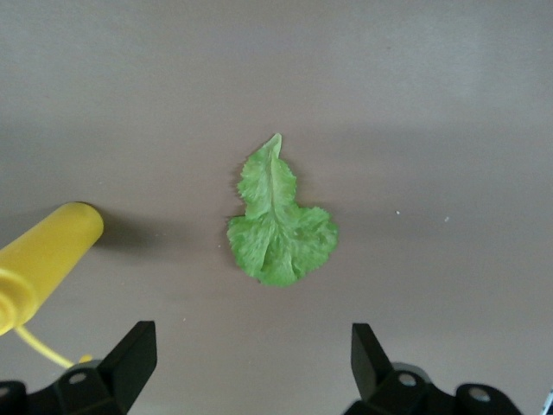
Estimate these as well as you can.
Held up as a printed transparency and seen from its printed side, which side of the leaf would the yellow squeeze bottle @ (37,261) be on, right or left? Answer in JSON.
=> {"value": "left"}
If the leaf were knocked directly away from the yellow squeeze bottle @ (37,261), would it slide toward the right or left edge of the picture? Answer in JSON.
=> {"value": "right"}
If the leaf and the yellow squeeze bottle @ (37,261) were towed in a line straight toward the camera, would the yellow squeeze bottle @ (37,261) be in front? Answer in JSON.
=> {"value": "yes"}
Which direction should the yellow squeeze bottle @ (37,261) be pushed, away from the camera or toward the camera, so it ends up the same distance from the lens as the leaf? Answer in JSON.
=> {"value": "away from the camera"}
